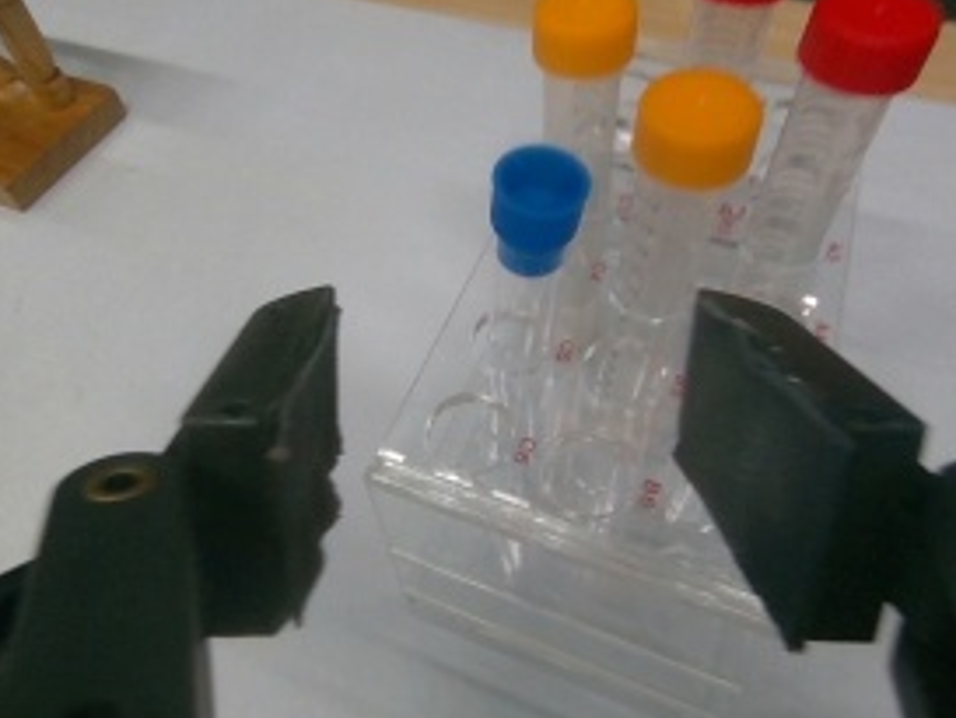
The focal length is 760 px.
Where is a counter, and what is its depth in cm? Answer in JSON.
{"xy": [43, 344], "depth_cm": 26.5}
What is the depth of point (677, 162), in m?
0.127
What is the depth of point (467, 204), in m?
0.291
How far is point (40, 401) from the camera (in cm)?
25.0
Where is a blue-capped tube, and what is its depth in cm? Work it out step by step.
Position in the image: (530, 264)
Edge pixels: (513, 492), (544, 143)
Apparent size = √((544 - 513)² + (492 - 143)²) = 350 px
True size ≈ 6.5 cm
Depth = focal length × true size / apparent size = 760 × 6.5 / 350 = 14.1 cm
